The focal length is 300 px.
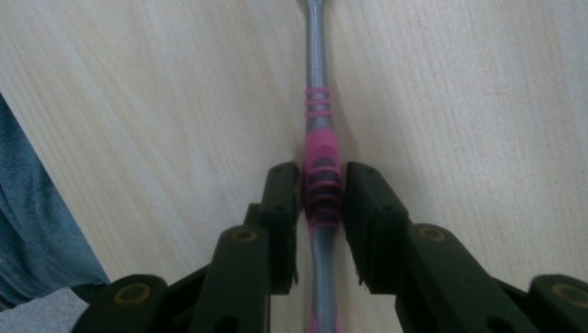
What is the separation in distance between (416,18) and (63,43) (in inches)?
4.97

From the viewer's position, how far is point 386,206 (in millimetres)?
71

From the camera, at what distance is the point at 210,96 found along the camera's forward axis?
11.0 centimetres

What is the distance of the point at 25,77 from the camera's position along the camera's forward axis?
0.118 m

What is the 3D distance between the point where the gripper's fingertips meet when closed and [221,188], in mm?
39

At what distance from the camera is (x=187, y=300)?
0.064 m

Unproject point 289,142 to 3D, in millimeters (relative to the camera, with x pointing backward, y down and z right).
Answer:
(-111, -9, -2)

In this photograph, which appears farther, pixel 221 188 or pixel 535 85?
pixel 221 188

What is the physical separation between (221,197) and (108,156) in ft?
0.163

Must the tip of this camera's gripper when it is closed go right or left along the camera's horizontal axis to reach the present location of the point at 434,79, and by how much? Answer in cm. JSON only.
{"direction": "right", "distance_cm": 3.7}

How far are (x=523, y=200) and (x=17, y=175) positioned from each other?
0.861 feet

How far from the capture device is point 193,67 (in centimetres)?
10.8

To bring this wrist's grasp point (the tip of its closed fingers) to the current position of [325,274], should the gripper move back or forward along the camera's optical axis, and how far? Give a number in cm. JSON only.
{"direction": "back", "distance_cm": 1.9}

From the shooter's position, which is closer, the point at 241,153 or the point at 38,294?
the point at 241,153

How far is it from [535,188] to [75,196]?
0.597ft

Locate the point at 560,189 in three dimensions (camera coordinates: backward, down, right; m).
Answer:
(-0.103, 0.008, 0.092)

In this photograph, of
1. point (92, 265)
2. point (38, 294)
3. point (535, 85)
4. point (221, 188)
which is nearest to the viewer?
point (535, 85)

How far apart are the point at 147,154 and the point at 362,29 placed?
0.093 meters

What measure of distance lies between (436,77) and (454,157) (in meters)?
0.028

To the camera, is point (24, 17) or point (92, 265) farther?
point (92, 265)

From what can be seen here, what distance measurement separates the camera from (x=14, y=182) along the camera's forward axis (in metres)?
0.184

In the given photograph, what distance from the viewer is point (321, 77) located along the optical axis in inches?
3.96

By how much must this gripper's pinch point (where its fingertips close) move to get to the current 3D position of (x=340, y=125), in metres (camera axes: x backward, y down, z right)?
(0.007, -0.021, 0.007)

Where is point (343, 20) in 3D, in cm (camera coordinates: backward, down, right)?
(-9.6, -4.7, 1.6)

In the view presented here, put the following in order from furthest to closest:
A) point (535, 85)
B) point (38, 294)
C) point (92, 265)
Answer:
point (38, 294) → point (92, 265) → point (535, 85)

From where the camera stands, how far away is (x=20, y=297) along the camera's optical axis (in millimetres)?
247

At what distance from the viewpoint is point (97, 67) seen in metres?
0.113
